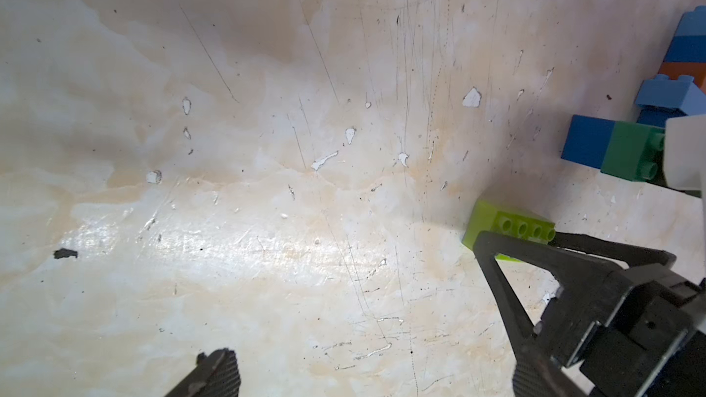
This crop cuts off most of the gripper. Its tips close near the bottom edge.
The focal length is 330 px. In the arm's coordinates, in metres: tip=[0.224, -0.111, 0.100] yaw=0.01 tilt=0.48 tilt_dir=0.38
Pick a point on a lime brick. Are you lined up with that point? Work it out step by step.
Lime brick: pixel (508, 227)
Spot straight below the gripper: (297, 237)
Gap right in the picture ~ 0.134 m
Gap up in the picture ~ -0.014 m, after correcting for the viewing angle (in raw pixels, the point is above the landing spot)
Picture right, in the arm's axes = (cos(yaw), sin(yaw)) = (cos(0.01), sin(0.01)) = (1.000, 0.010)
Picture up, in the arm's axes = (-sin(yaw), cos(yaw)) = (-0.010, 1.000)
Move = gap right * picture right + gap up * picture up = 0.134 * (1.000, 0.010) + (-0.014) * (-0.010, 1.000) = (0.134, -0.013) m
New position = tip + move = (0.224, -0.111) + (0.134, -0.013) = (0.358, -0.124) m
Length of the move = sqrt(0.134**2 + (-0.013)**2) = 0.135 m
Lined up (within 0.02 m)? 0.135 >= 0.02, so no
